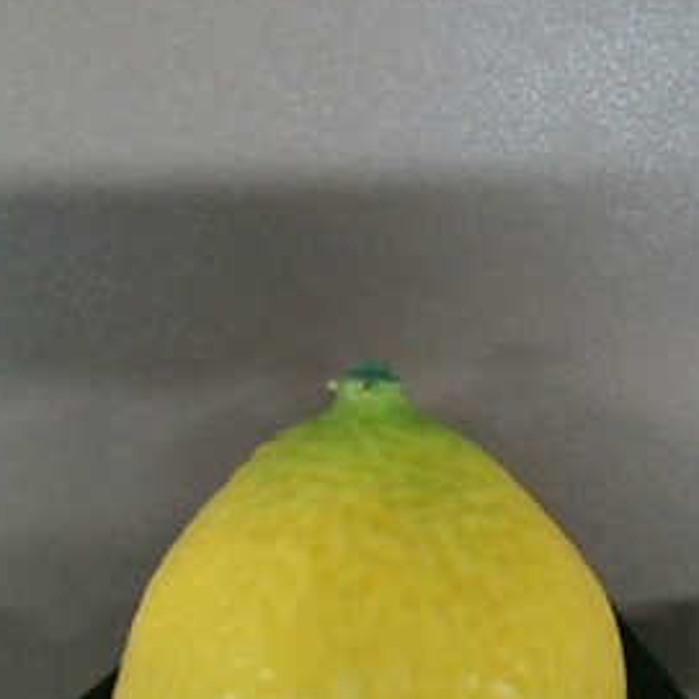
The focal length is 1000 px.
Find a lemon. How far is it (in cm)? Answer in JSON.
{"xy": [372, 682], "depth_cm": 9.2}
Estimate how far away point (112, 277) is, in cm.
14.5
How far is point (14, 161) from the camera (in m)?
0.144
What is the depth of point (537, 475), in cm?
14.8
